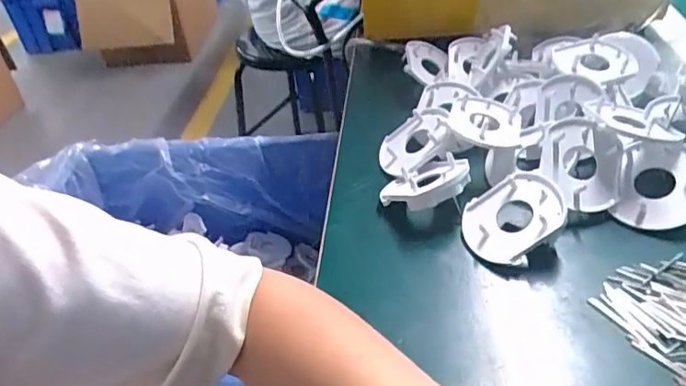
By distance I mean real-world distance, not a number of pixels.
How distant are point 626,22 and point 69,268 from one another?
0.59 meters

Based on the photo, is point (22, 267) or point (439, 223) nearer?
point (22, 267)

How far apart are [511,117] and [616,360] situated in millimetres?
211

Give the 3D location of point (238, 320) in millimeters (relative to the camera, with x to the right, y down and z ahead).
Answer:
(-52, 63, 269)

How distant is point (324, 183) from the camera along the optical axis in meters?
0.83

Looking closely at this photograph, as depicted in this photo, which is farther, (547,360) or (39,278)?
(547,360)

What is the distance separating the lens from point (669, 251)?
1.168ft

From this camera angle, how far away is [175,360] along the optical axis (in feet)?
0.86

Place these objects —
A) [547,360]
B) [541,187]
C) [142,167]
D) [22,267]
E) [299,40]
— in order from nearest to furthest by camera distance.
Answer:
[22,267], [547,360], [541,187], [142,167], [299,40]

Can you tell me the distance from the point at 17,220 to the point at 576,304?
0.30 meters

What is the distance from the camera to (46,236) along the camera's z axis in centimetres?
22.6

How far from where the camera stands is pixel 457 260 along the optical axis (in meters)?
0.38

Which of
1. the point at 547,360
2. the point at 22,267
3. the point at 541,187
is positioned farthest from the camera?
the point at 541,187

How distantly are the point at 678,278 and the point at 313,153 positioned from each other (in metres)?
0.55

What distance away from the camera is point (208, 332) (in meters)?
0.27

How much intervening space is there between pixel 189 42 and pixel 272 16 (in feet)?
4.92

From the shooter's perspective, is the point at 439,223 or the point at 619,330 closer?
the point at 619,330

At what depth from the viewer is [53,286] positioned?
222mm

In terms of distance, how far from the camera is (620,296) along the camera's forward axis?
334mm

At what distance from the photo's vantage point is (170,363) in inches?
10.29

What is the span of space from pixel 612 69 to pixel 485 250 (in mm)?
245

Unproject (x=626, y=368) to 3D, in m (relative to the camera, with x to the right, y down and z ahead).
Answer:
(0.156, 0.096, 0.297)

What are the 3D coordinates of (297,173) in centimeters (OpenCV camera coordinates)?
(-6.9, -3.0, 81.9)
